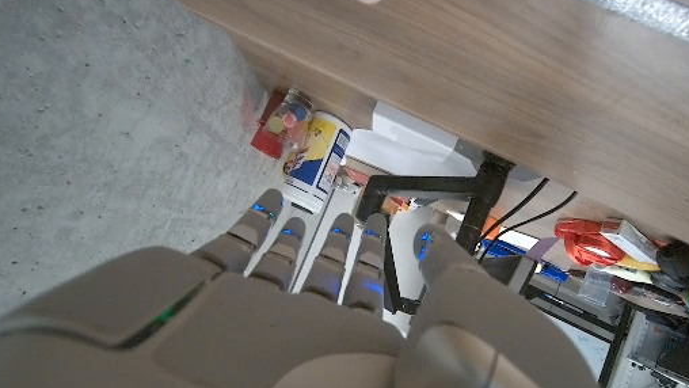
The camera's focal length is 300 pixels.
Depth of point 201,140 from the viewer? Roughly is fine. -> 653 millimetres
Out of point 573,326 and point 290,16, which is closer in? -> point 290,16
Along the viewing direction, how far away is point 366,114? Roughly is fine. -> 625 millimetres
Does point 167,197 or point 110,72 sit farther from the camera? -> point 167,197
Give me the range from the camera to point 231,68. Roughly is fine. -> 657 millimetres
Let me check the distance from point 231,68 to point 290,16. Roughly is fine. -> 335 millimetres
